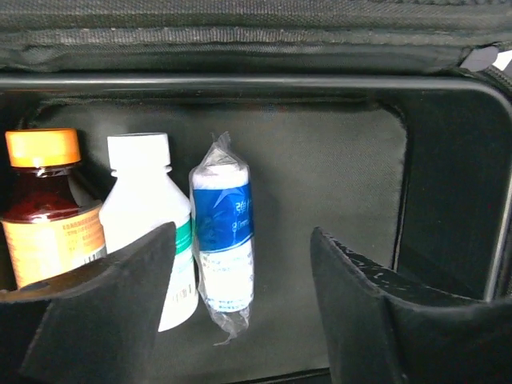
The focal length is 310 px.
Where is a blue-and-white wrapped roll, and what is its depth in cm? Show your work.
Pixel: (224, 240)
Edges: (193, 240), (252, 236)
Span in pixels = √((252 - 193)² + (240 - 236)²) = 59 px
True span ≈ 3.2 cm
Distance from the camera = focal length · true span / span in pixels = 310 · 3.2 / 59 = 16.8 cm
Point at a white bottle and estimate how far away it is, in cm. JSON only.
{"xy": [148, 216], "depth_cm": 14.7}
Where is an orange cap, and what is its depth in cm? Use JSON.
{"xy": [44, 149], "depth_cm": 14.0}
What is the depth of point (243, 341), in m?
0.228
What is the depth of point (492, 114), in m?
0.140
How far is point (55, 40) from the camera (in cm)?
8.5
